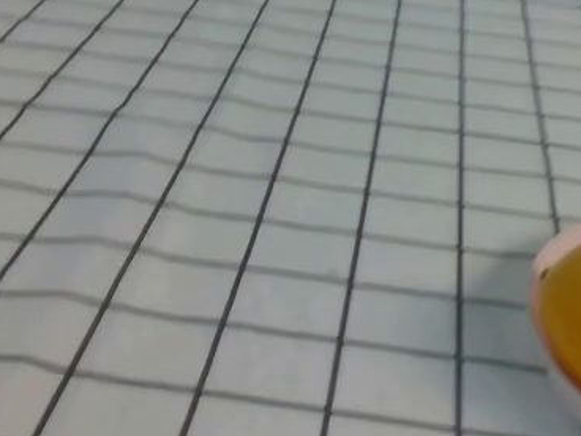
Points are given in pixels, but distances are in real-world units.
Point <73, 10> and point <442, 111> are 27.0 centimeters apart.
Point <86, 411> sits 34.8 centimeters from the camera.
Looking through the camera, point <457, 332> is about 39.3 centimeters away.
Of point <442, 111> and point <22, 199>, the lower depth value goes to point <22, 199>.
Between point <379, 29> and point <457, 332>, the distance is 33.3 centimeters.
